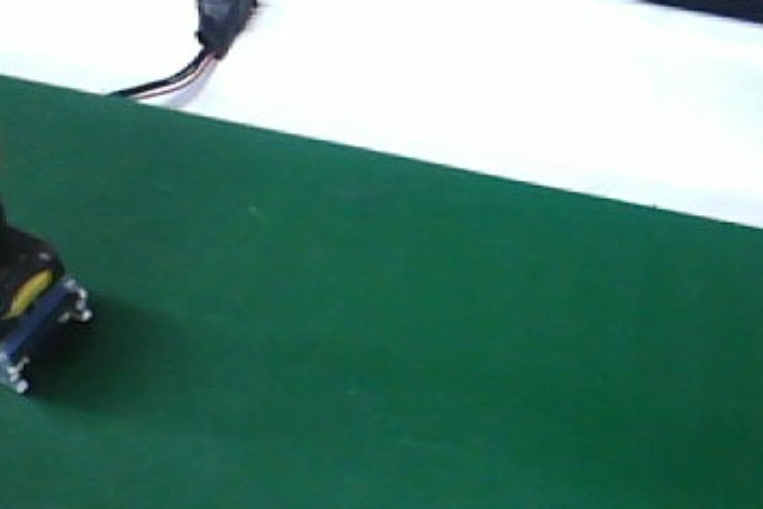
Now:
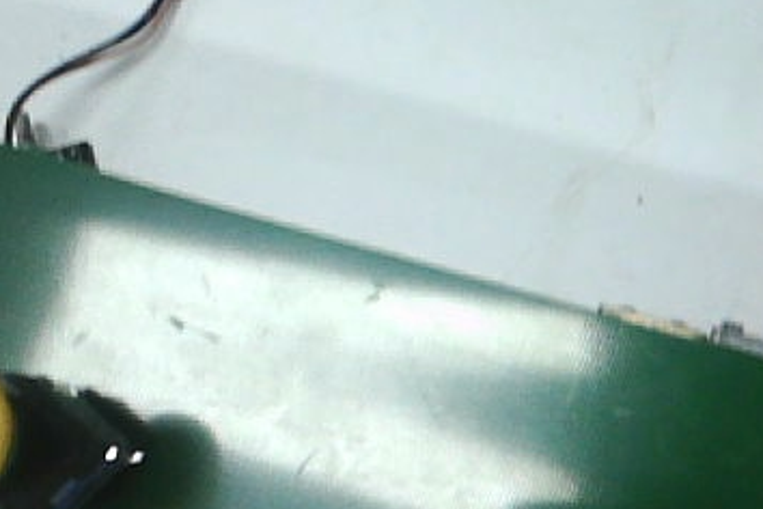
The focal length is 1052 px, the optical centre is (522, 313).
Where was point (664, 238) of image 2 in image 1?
hidden
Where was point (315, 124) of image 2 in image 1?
hidden
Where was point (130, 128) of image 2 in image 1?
hidden
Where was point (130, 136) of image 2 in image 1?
hidden
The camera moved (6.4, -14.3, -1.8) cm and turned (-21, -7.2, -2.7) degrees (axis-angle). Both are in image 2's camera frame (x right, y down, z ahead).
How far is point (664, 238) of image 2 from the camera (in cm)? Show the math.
Same point in image 1: hidden, so can't triangulate
Depth by eye: about 38.1 cm
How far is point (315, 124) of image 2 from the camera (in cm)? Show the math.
Same point in image 1: hidden, so can't triangulate
Depth by eye: about 39.5 cm
